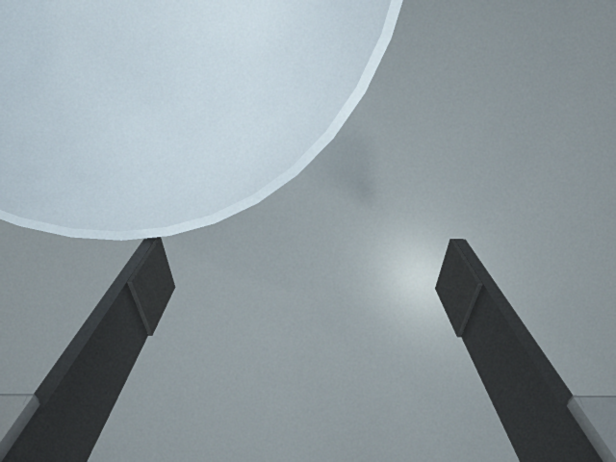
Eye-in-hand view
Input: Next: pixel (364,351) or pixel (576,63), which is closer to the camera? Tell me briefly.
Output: Pixel (576,63), by the look of it.
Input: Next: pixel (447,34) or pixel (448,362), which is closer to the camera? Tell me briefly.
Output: Pixel (447,34), by the look of it.
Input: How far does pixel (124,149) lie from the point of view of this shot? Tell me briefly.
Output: Approximately 0.12 m.
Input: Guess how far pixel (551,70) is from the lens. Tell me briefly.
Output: 0.14 m, roughly.
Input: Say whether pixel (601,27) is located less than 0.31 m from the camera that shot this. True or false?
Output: True
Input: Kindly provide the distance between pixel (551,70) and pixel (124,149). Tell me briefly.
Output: ~0.17 m
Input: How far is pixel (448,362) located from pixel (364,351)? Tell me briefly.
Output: About 0.05 m, straight-line.
